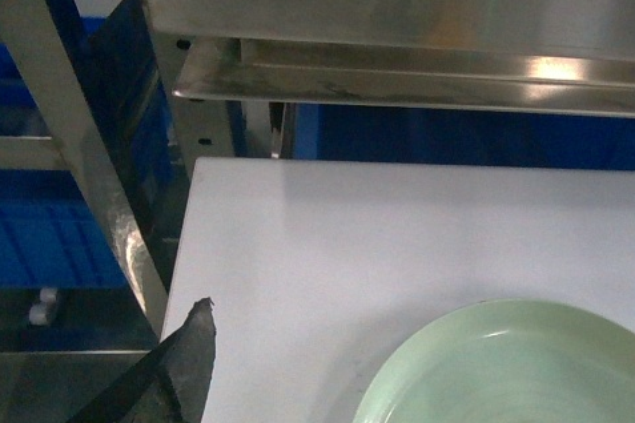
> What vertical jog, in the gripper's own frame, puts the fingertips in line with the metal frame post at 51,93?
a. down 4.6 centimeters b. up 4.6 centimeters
a
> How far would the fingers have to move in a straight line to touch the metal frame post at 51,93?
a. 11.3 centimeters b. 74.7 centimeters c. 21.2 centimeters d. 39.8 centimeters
d
